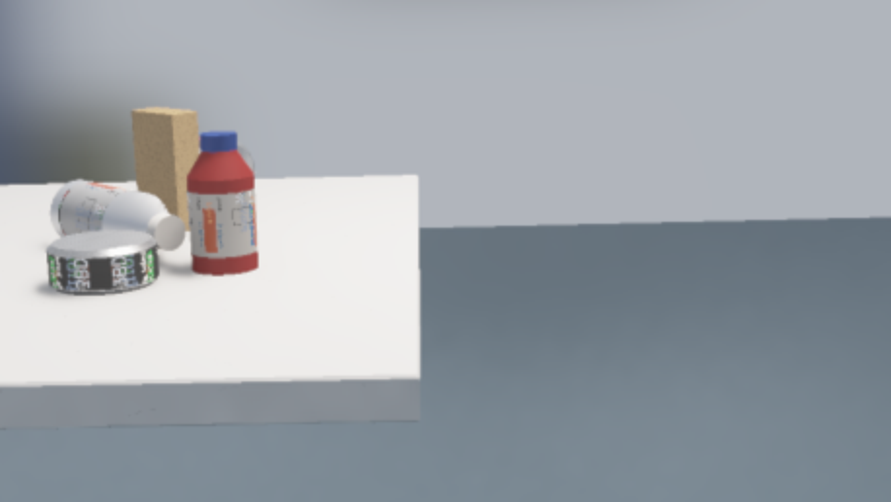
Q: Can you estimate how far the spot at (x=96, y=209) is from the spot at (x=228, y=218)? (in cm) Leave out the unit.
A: 14.3
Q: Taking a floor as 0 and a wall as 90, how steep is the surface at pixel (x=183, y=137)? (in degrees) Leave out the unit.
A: 90
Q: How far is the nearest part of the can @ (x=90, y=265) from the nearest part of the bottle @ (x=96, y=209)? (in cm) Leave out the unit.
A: 1.2
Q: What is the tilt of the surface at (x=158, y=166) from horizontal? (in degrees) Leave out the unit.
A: 90
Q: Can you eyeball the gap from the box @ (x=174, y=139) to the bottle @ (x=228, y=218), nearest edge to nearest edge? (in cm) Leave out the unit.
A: 13.4
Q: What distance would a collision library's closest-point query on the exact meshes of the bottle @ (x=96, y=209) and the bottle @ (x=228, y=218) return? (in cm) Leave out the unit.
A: 1.2
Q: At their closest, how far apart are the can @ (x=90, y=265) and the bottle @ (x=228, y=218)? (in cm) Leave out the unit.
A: 3.0
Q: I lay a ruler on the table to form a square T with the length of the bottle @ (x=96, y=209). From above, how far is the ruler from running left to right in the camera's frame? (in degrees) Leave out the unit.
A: 44
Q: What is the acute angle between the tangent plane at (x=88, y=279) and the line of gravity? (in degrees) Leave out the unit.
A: 0
